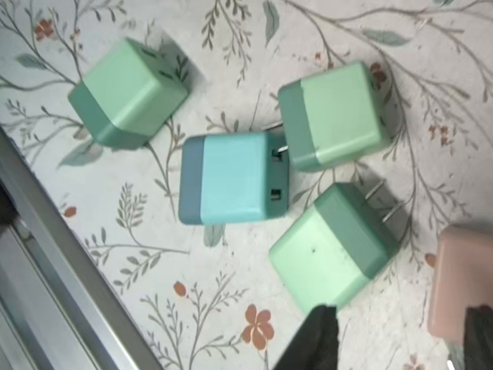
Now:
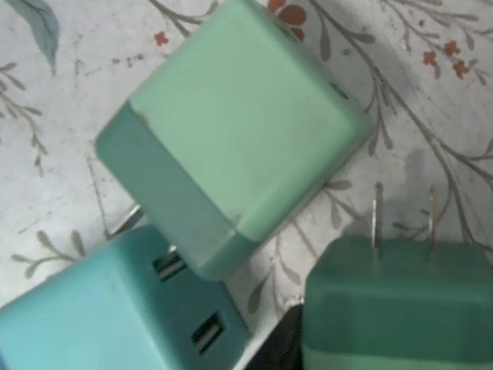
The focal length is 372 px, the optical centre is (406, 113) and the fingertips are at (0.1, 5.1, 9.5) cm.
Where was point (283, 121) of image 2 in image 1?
[353, 121]
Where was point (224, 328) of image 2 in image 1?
[280, 198]
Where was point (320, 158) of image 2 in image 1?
[359, 145]
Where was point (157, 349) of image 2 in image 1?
[259, 186]
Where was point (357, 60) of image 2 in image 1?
[398, 111]
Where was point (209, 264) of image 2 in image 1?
[297, 162]
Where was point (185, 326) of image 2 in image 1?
[271, 184]
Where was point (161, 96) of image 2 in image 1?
[312, 85]
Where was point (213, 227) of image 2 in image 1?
[306, 149]
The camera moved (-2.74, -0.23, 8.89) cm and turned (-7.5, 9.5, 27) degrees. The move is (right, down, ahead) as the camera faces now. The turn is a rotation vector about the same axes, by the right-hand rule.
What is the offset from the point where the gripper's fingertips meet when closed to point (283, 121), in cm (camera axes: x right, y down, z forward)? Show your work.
Match in image 1: (353, 121)
Lens distortion: small
Corrected for the turn = (353, 121) rotated by (7.5, -9.5, -27) degrees = (288, 112)
Parallax in y = 112 − 121 = -9 px, too small to triangulate
Depth by eye ≈ 7.7 cm
Right of the camera = (x − centre x) × depth / focal length = (283 − 406) × 7.7 / 372 = -2.5 cm
Down from the camera = (y − centre y) × depth / focal length = (121 − 113) × 7.7 / 372 = 0.2 cm
Offset = (right, down, depth) − fingertips = (-2.5, 0.2, 7.7) − (0.1, 5.1, 9.5) = (-2.6, -4.9, -1.8) cm
Is that point where the fingertips would close? no
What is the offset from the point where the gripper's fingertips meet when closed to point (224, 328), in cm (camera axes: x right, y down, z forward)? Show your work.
Match in image 1: (280, 198)
Lens distortion: small
Corrected for the turn = (280, 198) rotated by (7.5, -9.5, -27) degrees = (258, 217)
Parallax in y = 217 − 328 = -111 px
Pixels from centre = 217 − 113 = 104 px
Depth = (focal length × move down − pixels from centre × move ahead) / parallax = (372 × (-0.23) − 104 × 8.89) / (-111) = (-85.56 − 924.56) / (-111) = -1010.12 / (-111) = 9.1 cm
Right of the camera ≈ -4.5 cm
Down from the camera ≈ 4.9 cm
Offset = (right, down, depth) − fingertips = (-4.5, 4.9, 9.1) − (0.1, 5.1, 9.5) = (-4.6, -0.2, -0.4) cm
Is that point where the fingertips would close? maybe
